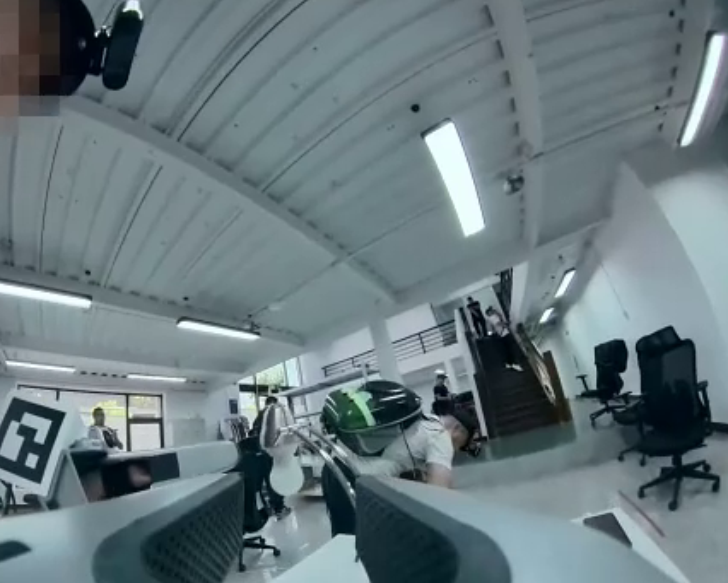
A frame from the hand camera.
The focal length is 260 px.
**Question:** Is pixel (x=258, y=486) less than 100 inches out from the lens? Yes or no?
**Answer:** yes

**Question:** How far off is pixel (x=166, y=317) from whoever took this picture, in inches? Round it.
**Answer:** 101 inches

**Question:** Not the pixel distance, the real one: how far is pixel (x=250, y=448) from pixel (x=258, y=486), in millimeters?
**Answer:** 345 millimeters

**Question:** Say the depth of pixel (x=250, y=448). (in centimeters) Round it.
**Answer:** 180 centimeters

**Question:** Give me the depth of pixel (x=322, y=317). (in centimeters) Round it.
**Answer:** 414 centimeters

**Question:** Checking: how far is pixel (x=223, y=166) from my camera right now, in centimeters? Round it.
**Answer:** 165 centimeters

